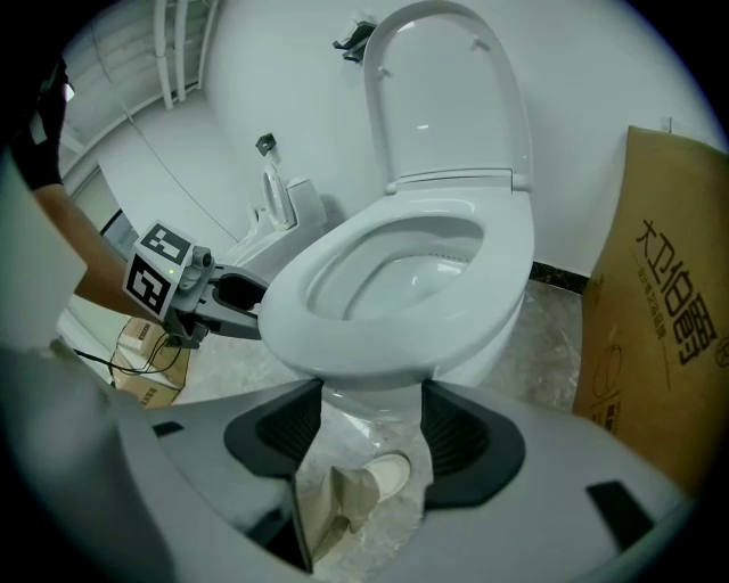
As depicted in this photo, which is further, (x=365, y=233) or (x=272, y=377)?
(x=272, y=377)

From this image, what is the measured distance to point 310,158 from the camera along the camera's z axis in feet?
3.202

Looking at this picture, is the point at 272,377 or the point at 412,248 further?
the point at 272,377

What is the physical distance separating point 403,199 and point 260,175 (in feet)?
6.807

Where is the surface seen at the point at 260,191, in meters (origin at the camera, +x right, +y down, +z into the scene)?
(-1.392, -1.392, 1.860)

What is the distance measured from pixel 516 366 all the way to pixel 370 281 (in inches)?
21.42

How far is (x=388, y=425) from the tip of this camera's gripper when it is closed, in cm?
51.5

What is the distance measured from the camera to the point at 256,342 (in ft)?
3.219

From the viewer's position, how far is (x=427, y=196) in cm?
37.2

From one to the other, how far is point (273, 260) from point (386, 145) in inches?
35.85

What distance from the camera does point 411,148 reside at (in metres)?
0.385

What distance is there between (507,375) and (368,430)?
48.0 cm

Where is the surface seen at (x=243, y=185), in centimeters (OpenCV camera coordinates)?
(-161.9, -148.4, 175.5)

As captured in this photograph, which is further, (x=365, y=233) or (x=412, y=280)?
(x=412, y=280)

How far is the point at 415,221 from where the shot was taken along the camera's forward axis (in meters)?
0.360

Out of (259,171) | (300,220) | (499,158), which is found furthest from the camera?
(259,171)

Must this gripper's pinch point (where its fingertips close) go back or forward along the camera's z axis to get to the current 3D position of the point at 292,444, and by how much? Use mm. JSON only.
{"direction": "back", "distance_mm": 44}

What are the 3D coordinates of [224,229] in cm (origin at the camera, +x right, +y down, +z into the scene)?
(-185.9, -89.3, 181.7)

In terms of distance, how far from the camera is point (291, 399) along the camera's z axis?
6.6 centimetres

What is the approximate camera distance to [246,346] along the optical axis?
3.230 feet

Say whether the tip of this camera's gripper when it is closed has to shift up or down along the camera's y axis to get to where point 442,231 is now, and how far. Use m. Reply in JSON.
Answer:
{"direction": "up", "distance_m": 0.201}

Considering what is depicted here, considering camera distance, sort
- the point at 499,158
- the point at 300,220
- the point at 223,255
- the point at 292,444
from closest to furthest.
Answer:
the point at 292,444
the point at 499,158
the point at 300,220
the point at 223,255

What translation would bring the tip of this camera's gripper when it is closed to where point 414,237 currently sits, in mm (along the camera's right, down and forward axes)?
(128, -201, 301)

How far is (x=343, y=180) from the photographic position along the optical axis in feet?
3.157

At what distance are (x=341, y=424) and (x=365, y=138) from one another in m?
1.233

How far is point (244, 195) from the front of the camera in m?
1.819

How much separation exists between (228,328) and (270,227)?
1.726 metres
